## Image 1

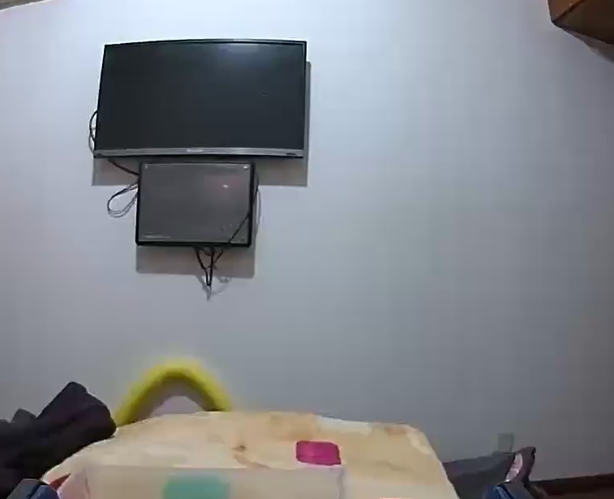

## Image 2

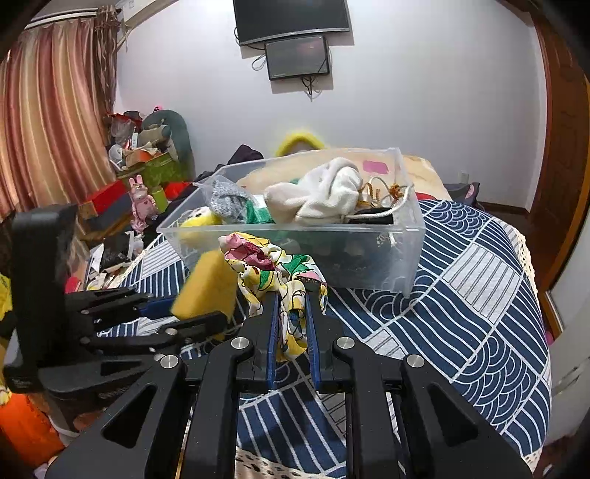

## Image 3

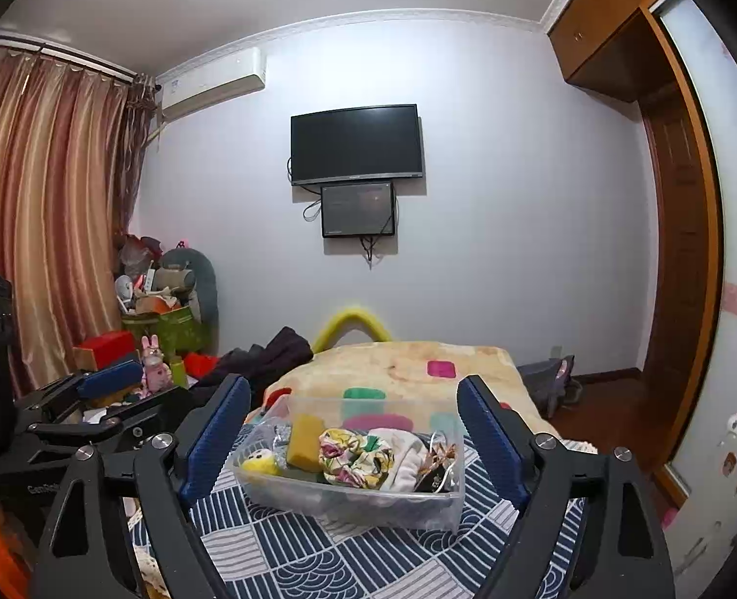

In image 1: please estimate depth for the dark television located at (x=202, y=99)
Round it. 1.6 m.
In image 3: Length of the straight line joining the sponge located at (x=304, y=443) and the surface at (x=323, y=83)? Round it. 1.9 m.
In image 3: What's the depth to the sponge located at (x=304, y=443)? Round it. 0.3 m.
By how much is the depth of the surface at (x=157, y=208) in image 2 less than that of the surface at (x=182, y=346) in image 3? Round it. 0.5 m.
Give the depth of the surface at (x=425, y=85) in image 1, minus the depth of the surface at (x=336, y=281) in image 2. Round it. 1.6 m.
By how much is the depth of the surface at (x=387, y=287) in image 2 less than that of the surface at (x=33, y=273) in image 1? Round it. 1.5 m.
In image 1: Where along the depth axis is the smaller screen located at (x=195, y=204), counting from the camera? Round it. 1.6 m.
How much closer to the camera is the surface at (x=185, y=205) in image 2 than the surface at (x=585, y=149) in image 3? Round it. 1.1 m.
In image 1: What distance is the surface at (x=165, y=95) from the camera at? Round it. 1.6 m.
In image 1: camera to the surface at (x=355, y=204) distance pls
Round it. 1.7 m.
